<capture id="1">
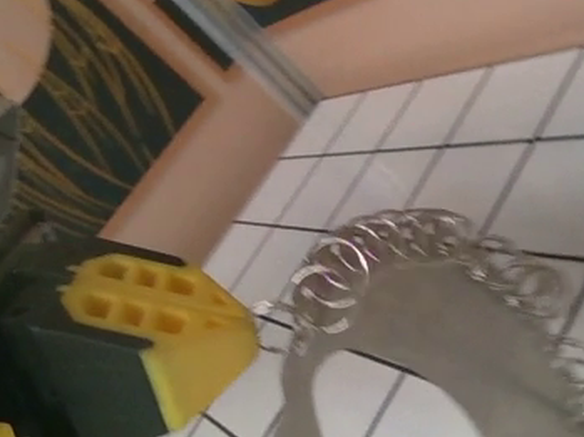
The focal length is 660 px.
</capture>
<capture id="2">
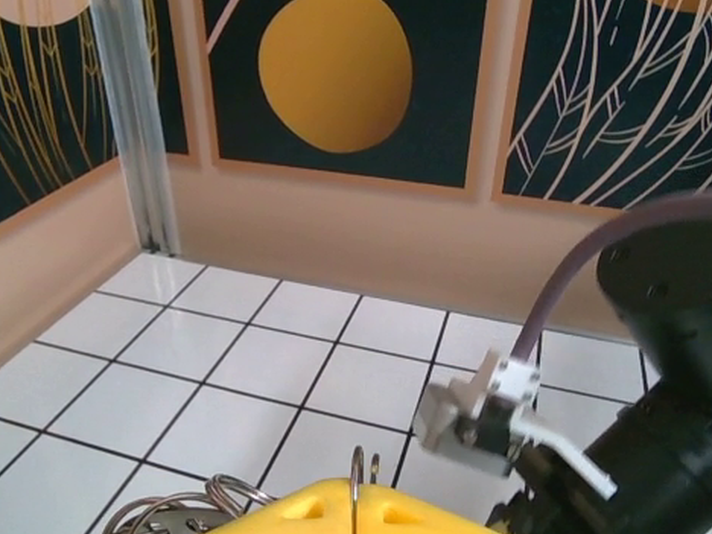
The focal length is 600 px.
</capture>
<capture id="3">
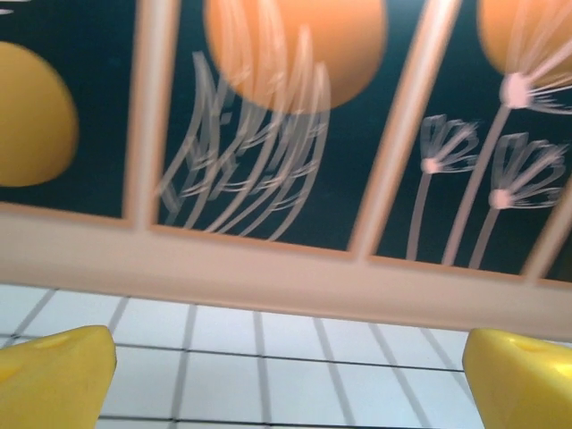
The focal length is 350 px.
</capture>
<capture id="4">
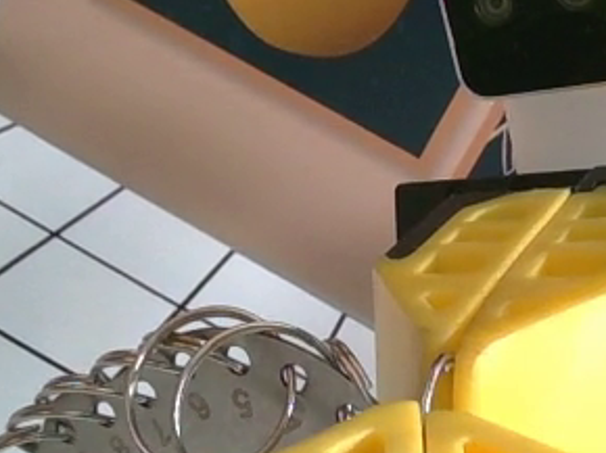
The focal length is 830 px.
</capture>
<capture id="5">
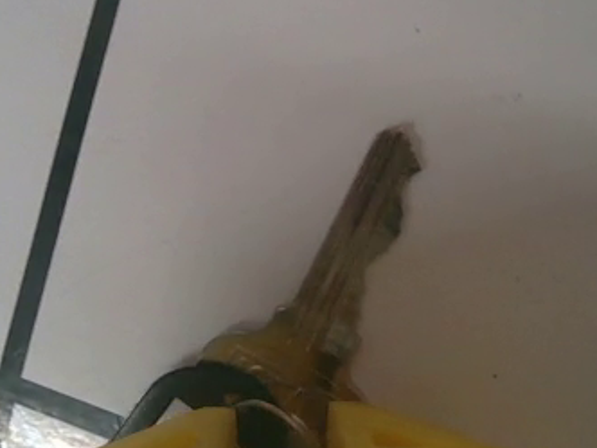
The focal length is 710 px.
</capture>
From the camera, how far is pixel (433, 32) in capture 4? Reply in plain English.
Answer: The depth is 63.8 centimeters.
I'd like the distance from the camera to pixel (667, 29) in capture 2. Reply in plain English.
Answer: I'd say 56.3 centimeters.
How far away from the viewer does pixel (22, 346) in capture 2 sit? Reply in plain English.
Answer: I'd estimate 60.7 centimeters.
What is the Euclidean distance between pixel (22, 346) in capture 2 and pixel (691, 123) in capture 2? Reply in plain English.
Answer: They're about 70.6 centimeters apart.
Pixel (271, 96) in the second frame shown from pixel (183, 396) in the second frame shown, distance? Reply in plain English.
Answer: 36.0 centimeters or so.
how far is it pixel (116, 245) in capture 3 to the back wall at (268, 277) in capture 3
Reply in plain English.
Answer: I'd say 23.7 centimeters.
